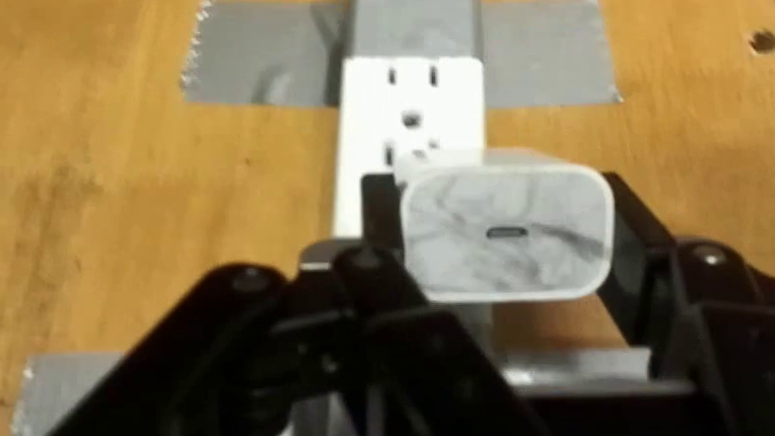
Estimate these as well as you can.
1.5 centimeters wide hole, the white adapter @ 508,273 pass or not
No.
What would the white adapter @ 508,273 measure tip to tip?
4.3 centimeters.
